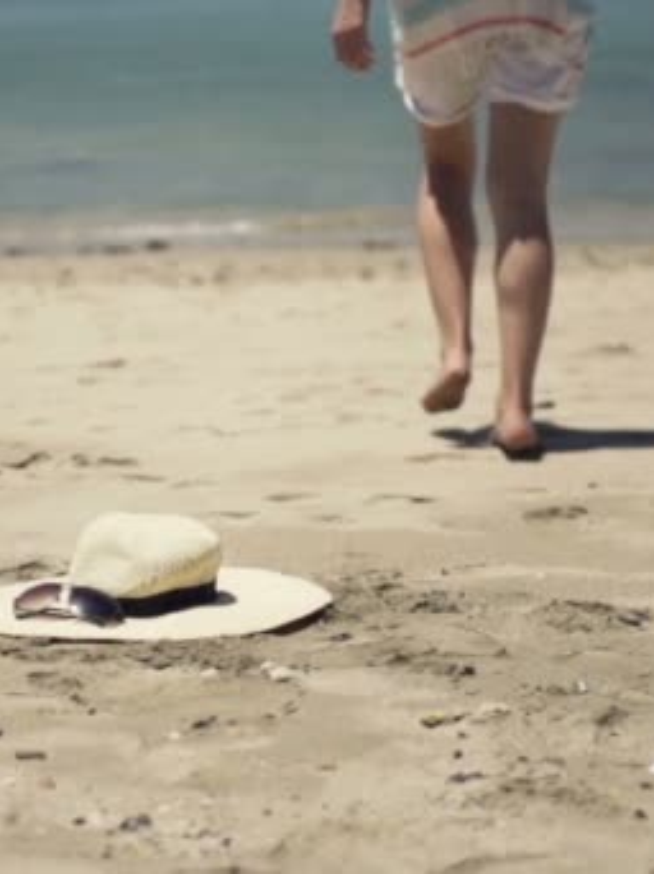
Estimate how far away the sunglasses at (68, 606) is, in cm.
336.7
